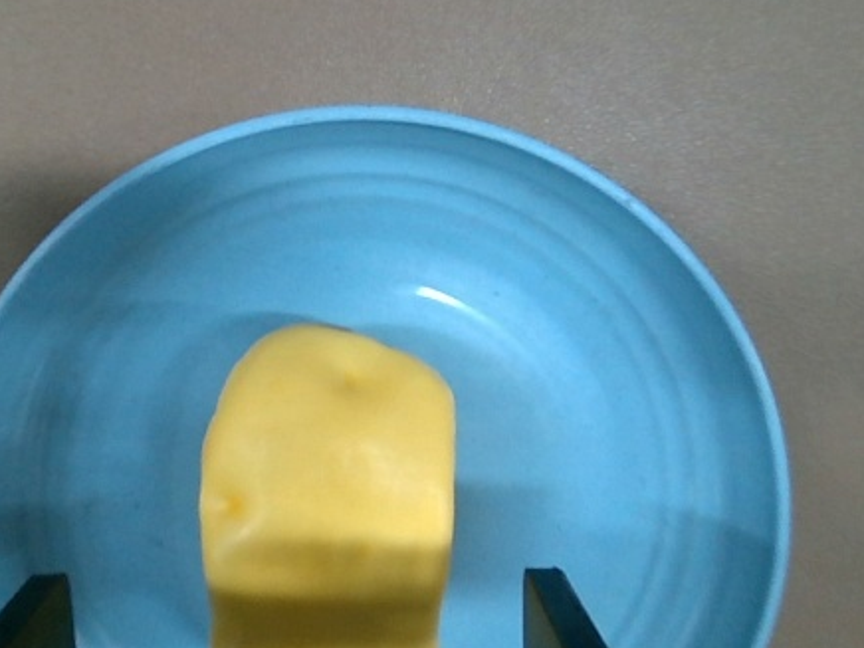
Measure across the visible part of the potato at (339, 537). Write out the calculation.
Physical span ≈ 4.9 cm
Opposite edges: (201, 537), (452, 537)
Apparent span = 452 - 201 = 251 px
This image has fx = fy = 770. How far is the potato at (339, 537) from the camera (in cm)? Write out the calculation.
Depth = focal length × physical span / apparent span = 770 × 4.9 / 251 = 15.0 cm
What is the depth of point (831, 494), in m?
0.196
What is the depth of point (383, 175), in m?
0.174
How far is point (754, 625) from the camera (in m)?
0.176
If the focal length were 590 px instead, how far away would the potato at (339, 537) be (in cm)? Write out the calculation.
Depth = focal length × physical span / apparent span = 590 × 4.9 / 251 = 11.5 cm
